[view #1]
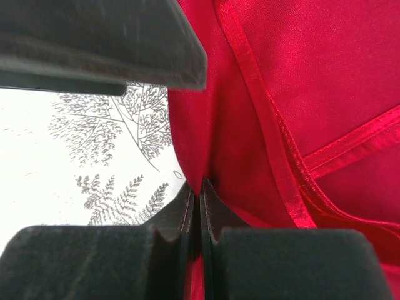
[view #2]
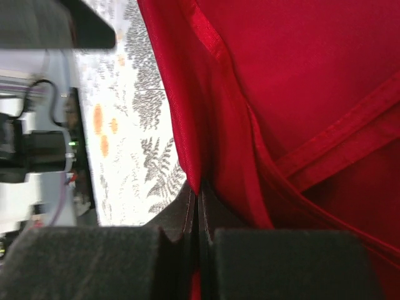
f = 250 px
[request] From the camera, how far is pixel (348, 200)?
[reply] I'd estimate 8.8cm.
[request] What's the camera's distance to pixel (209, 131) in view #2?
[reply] Close to 13.6cm.
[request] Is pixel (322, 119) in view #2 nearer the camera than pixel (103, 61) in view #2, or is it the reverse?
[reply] Pixel (322, 119) in view #2 is the nearer one.
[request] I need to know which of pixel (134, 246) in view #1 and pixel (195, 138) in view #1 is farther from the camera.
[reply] Pixel (195, 138) in view #1 is more distant.
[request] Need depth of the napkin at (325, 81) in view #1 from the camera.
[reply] The napkin at (325, 81) in view #1 sits about 12.8cm away.
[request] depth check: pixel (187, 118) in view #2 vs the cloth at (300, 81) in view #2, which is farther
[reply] Pixel (187, 118) in view #2 is the farther one.
